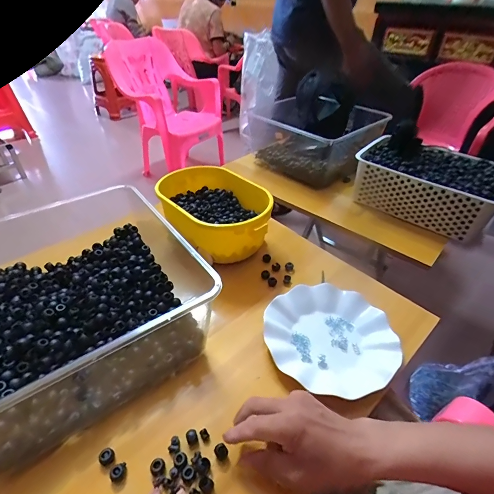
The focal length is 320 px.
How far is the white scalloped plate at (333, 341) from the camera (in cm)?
45.8
